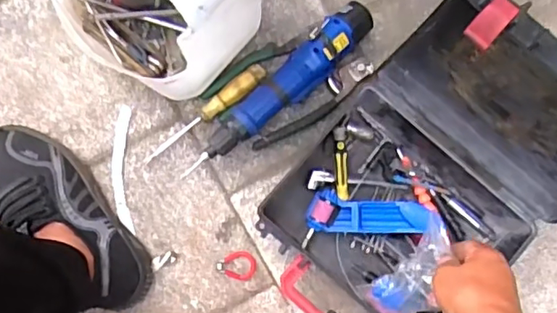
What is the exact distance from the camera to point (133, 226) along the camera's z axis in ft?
2.417

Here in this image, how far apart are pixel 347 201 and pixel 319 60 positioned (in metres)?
0.182

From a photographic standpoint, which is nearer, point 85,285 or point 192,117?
point 85,285

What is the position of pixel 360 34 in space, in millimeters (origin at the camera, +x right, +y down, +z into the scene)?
(105, -158, 748)

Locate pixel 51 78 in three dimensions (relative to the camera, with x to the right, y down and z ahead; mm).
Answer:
(-295, -101, 746)

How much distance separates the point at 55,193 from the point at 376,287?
402 mm

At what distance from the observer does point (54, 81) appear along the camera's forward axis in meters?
0.746

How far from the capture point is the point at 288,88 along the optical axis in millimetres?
732

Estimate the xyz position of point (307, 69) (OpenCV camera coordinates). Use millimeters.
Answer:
(36, -109, 730)

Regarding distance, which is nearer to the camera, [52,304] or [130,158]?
[52,304]

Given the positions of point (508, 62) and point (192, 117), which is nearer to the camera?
point (508, 62)

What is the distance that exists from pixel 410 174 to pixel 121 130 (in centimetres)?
37.9

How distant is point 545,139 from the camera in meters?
0.628

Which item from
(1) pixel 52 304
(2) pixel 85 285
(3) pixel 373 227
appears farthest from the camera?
(3) pixel 373 227

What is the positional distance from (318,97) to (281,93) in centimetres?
7.0

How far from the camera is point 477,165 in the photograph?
0.697 metres

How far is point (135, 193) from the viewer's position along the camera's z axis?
74.2cm

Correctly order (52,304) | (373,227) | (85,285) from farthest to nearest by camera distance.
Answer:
(373,227)
(85,285)
(52,304)

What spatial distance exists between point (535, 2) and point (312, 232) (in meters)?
0.472

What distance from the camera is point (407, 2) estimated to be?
806mm

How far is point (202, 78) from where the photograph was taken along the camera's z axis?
27.36 inches

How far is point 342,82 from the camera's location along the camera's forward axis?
2.519 ft

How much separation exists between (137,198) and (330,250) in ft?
0.844
